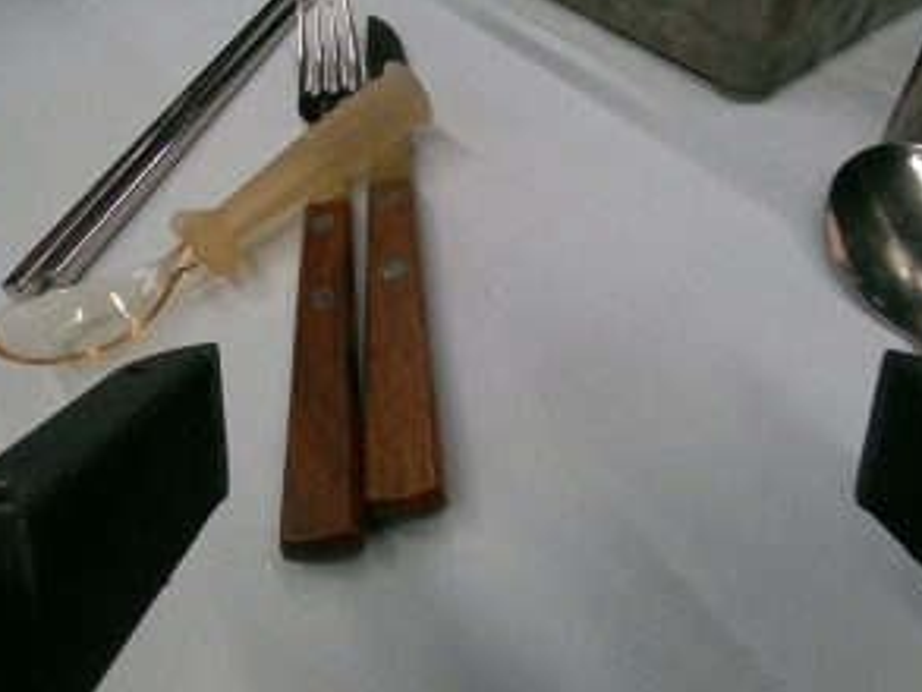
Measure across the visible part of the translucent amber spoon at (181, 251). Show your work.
True span: about 12.6 cm
Endpoints: (9, 361), (426, 96)
Span in the image = sqrt((426 - 9)^2 + (361 - 96)^2) = 494 px
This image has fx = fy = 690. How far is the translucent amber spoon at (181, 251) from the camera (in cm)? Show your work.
Depth = focal length * true span / span in the image = 690 * 12.6 / 494 = 17.6 cm
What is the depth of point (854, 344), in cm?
15.5
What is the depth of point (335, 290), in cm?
16.5
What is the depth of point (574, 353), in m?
0.160
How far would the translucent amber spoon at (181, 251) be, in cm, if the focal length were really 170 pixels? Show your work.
Depth = focal length * true span / span in the image = 170 * 12.6 / 494 = 4.3 cm
